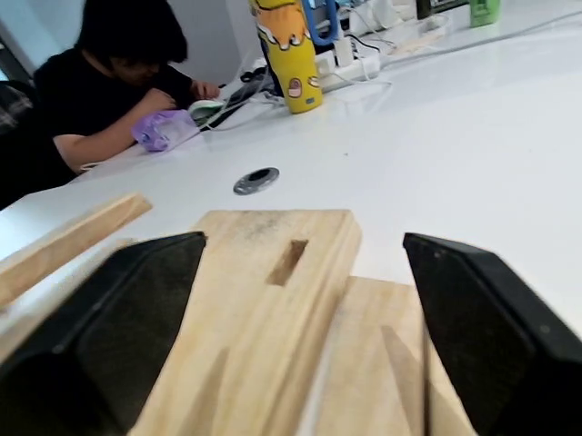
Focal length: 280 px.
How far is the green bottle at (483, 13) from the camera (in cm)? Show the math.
Real span ≈ 5.6 cm
Opposite edges: (471, 13), (498, 13)
Span in pixels = 498 - 471 = 27 px
Distance from the camera = focal length * real span / span in pixels = 280 * 5.6 / 27 = 58.1 cm
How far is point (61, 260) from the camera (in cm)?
20.4
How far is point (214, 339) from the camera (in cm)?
13.4
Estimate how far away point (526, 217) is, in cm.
15.8
